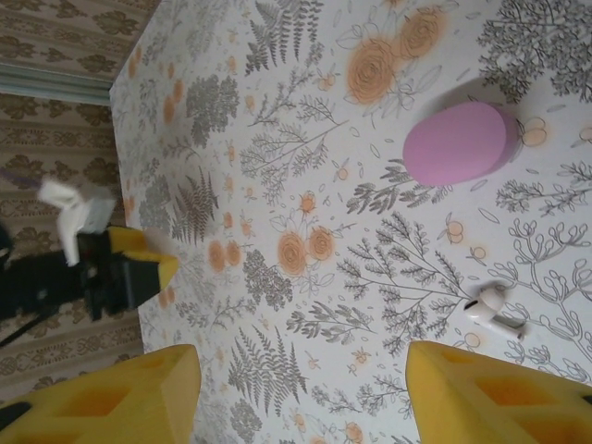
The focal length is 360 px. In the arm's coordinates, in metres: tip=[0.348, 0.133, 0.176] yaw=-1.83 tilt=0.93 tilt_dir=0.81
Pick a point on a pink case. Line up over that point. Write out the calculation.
Pink case: pixel (460, 142)
Going straight down, the gripper lands at: (522, 275)
Error right in the image ~ -0.021 m
Error up in the image ~ 0.073 m
Image right, in the arm's axes = (cos(yaw), sin(yaw)) = (cos(-1.83), sin(-1.83)) = (-0.256, -0.967)
Image up, in the arm's axes = (-sin(yaw), cos(yaw)) = (0.967, -0.256)
Move = error right * image right + error up * image up = -0.021 * (-0.256, -0.967) + 0.073 * (0.967, -0.256) = (0.076, 0.002) m
Target = tip + move = (0.348, 0.133) + (0.076, 0.002) = (0.424, 0.135) m
Length of the move = sqrt(0.076**2 + 0.002**2) = 0.076 m
Lined up before the move (within 0.02 m)? 0.076 >= 0.02, so no
